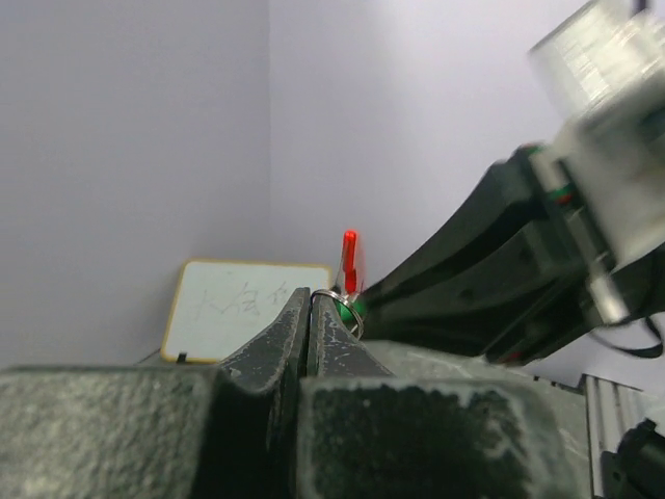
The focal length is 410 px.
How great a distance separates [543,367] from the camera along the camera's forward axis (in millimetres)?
777

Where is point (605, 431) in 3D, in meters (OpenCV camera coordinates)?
(0.423, 0.277, 0.622)

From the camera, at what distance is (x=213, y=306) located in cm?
76.7

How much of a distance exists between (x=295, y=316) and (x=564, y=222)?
0.102m

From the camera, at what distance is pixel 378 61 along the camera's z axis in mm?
747

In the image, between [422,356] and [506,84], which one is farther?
[422,356]

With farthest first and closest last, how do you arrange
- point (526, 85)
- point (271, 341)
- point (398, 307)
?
point (526, 85) > point (398, 307) > point (271, 341)

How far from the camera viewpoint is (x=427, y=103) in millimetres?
729

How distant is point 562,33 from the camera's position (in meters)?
0.120

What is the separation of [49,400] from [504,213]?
0.156 metres

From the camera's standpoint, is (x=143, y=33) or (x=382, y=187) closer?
(x=143, y=33)

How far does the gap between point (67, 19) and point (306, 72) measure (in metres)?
0.428

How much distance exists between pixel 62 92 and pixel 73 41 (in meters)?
0.067

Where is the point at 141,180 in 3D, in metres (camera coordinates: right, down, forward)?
(-0.314, -0.119, 0.669)

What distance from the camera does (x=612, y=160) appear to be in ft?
0.420

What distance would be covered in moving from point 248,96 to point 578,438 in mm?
839

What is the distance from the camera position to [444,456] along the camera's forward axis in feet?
0.118

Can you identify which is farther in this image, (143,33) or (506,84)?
(506,84)

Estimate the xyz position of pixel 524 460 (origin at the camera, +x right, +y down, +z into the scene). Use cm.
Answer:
(1.7, 1.8, 3.5)

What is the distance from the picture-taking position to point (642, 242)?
0.130 meters

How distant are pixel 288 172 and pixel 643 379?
0.789 meters

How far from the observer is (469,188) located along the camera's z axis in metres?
0.742

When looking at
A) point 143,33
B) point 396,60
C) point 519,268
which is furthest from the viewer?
point 396,60
